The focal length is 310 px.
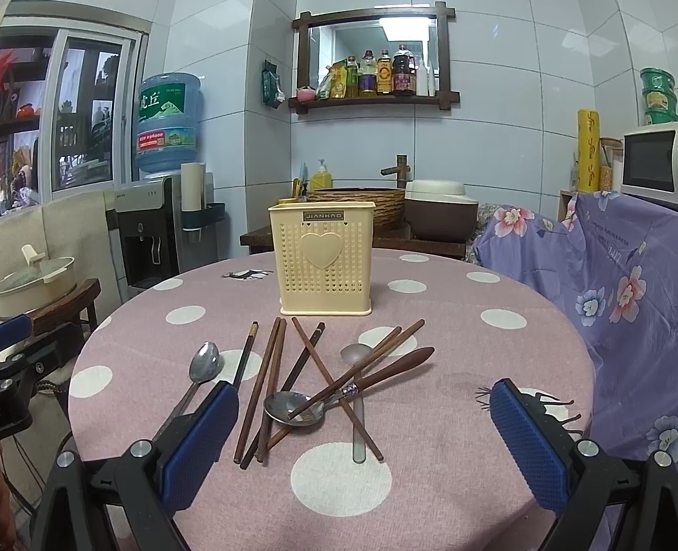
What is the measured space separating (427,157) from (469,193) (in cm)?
24.4

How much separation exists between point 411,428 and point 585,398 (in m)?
0.188

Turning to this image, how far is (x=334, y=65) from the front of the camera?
3.907 ft

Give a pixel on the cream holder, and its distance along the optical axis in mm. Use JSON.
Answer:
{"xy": [322, 265], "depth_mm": 425}

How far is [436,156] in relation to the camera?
1270 millimetres

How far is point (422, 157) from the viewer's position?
128.9cm

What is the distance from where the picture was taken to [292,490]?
176 mm

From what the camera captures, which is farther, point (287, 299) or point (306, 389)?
point (287, 299)

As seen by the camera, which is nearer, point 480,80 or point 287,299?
point 287,299

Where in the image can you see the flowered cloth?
(668,321)

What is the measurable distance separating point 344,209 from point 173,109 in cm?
95.6

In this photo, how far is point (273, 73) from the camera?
44.03 inches

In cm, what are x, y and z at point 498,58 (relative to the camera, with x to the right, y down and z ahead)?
(68.9, -100.2, 103.0)

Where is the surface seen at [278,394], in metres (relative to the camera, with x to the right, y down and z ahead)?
(-0.052, 0.098, 0.245)

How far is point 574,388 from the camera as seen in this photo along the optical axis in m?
0.243

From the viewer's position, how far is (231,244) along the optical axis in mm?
1225

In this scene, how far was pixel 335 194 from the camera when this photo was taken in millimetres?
1014

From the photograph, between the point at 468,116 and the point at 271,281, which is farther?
the point at 468,116

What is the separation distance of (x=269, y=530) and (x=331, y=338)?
0.844 ft

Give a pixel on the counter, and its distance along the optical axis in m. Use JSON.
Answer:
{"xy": [413, 514], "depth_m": 0.152}
